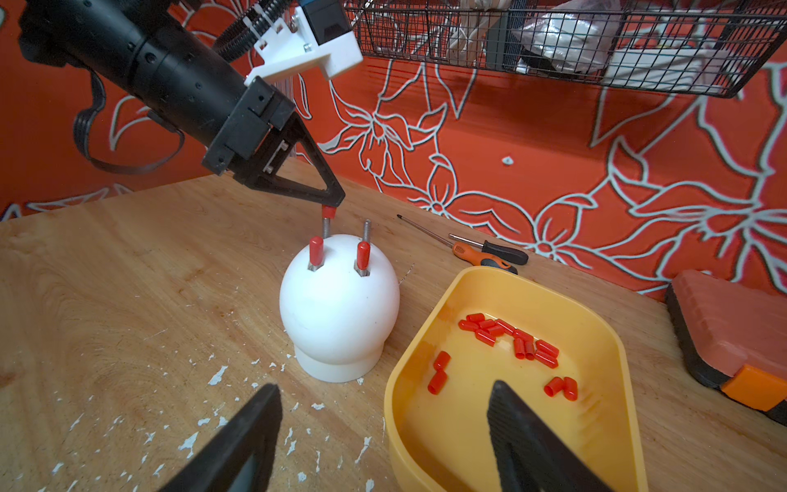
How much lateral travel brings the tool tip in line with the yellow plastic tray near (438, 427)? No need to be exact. Right: 5 cm.
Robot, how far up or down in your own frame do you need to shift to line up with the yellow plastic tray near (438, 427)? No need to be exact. Down: 16 cm.
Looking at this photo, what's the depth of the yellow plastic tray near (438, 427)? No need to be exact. ~25 cm.
